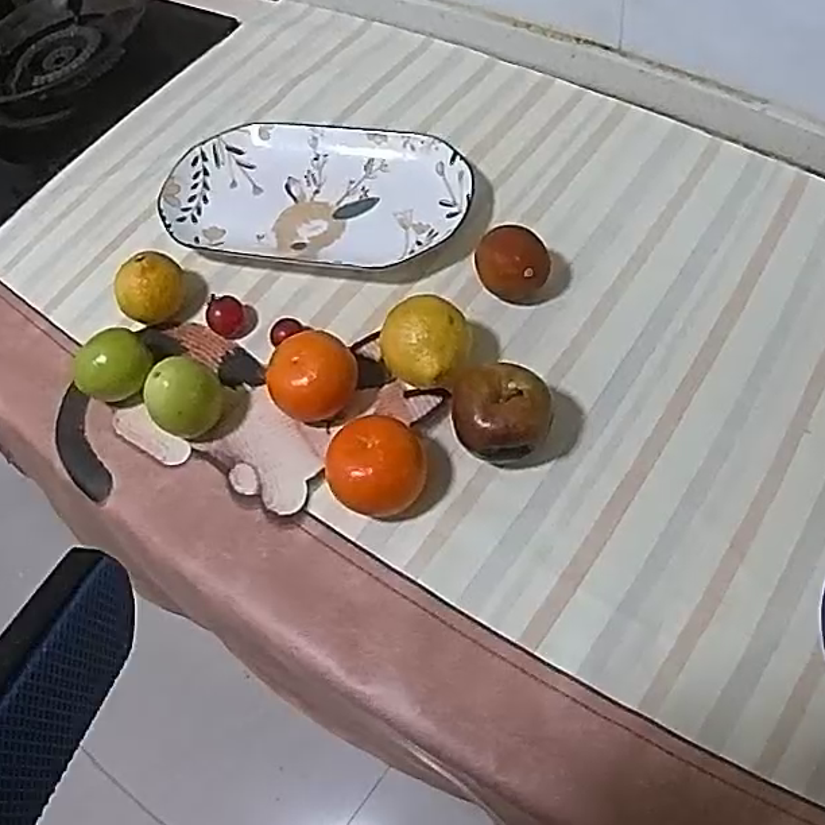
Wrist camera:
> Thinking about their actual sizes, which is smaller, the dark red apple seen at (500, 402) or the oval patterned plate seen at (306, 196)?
The dark red apple
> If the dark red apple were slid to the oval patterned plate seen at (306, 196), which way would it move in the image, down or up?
Up
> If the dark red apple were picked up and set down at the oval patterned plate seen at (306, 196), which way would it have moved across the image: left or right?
Left
